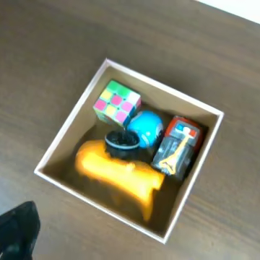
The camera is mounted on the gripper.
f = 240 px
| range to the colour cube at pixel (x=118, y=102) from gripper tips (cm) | 29.7 |
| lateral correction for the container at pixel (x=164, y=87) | right |
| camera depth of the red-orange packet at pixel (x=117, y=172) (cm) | 33.9 |
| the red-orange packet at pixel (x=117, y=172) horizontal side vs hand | left |
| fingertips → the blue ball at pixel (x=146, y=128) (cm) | 27.4 |
